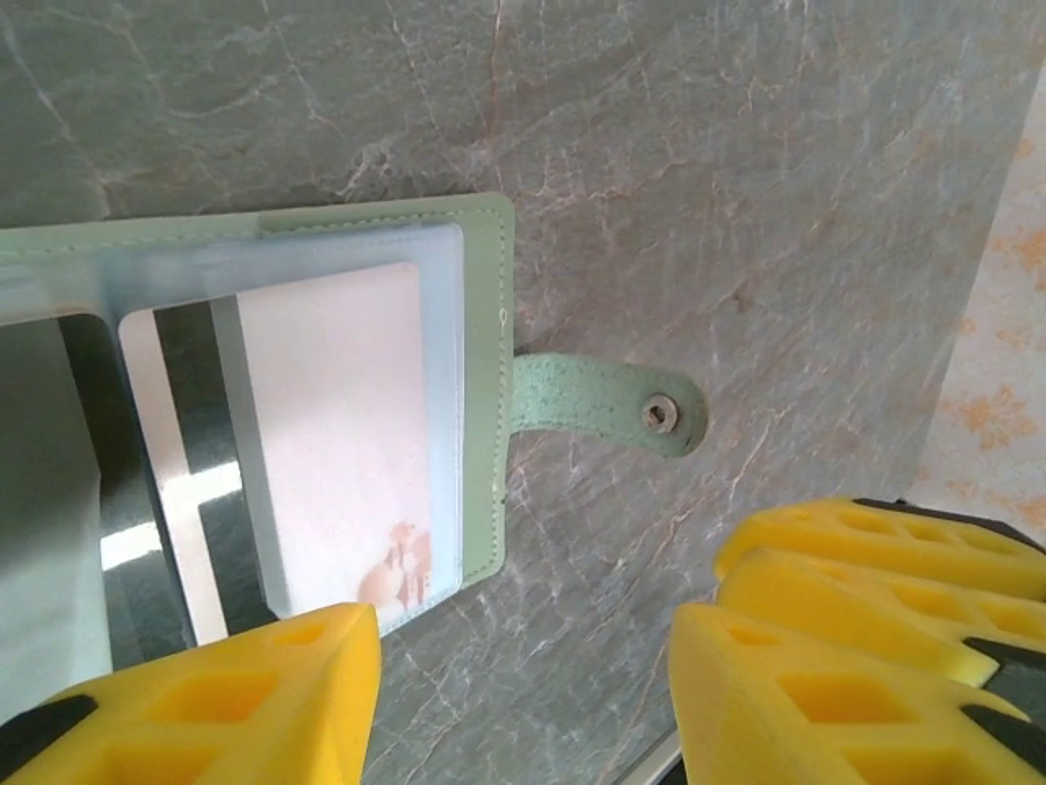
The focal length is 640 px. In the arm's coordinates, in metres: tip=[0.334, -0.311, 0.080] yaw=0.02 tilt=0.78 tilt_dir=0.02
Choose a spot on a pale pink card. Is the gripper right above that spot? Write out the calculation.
Pale pink card: at (335, 435)
Spot straight below the gripper: (328, 483)
Gap right in the picture ≈ 0.004 m
Gap up in the picture ≈ 0.009 m
Picture right, in the arm's axes = (cos(yaw), sin(yaw)) = (cos(0.02), sin(0.02)) = (1.000, 0.020)
Picture up, in the arm's axes = (-sin(yaw), cos(yaw)) = (-0.020, 1.000)
Move = gap right · picture right + gap up · picture up = 0.004 · (1.000, 0.020) + 0.009 · (-0.020, 1.000) = (0.004, 0.009) m
New position = tip + move = (0.334, -0.311) + (0.004, 0.009) = (0.338, -0.302) m
Distance to move = √(0.004² + 0.009²) = 0.010 m
Lined up (within 0.02 m)? 0.010 < 0.02, so yes
